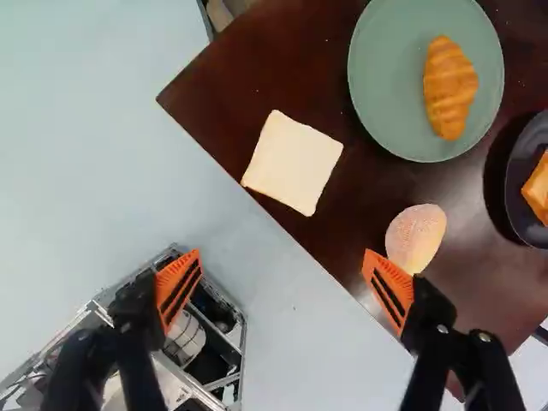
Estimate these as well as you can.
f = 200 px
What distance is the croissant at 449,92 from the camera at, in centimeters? around 27 centimeters
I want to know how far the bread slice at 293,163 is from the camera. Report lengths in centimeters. around 28 centimeters
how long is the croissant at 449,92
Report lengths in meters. around 0.13 meters
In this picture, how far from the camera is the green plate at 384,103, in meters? around 0.30 meters
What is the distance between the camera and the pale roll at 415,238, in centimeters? around 28 centimeters
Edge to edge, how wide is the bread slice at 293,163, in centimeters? around 11 centimeters
